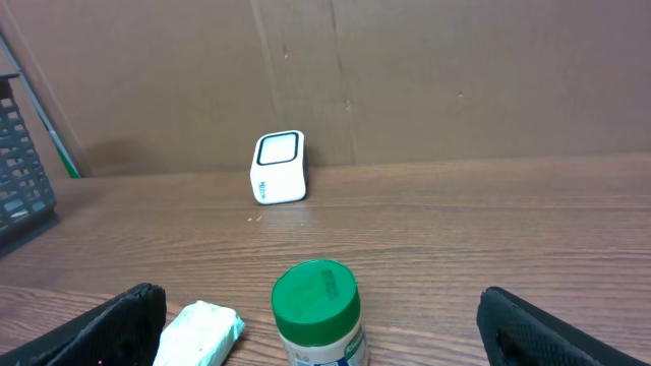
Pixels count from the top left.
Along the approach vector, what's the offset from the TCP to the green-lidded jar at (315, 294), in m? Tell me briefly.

About 0.113 meters, forward only.

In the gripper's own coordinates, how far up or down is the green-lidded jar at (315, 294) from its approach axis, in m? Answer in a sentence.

Shift 0.104 meters down.

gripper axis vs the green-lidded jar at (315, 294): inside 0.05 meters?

No.

